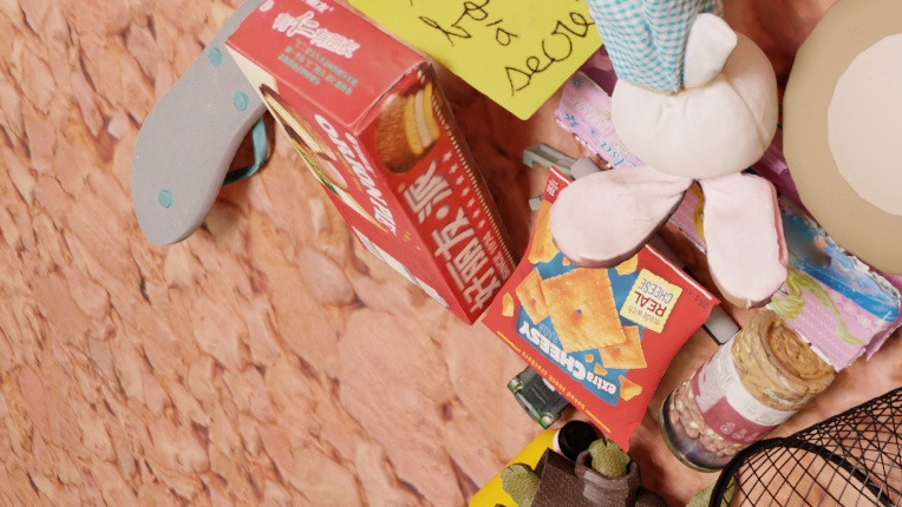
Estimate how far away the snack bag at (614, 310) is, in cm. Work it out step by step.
Endpoints: (546, 180), (715, 308)
Actual size: about 13.1 cm
Size in pixels = sqrt((715 - 546)^2 + (308 - 180)^2) = 212 px
Focal length: about 1080 px
Distance = focal length * actual size / size in pixels = 1080 * 13.1 / 212 = 66.7 cm
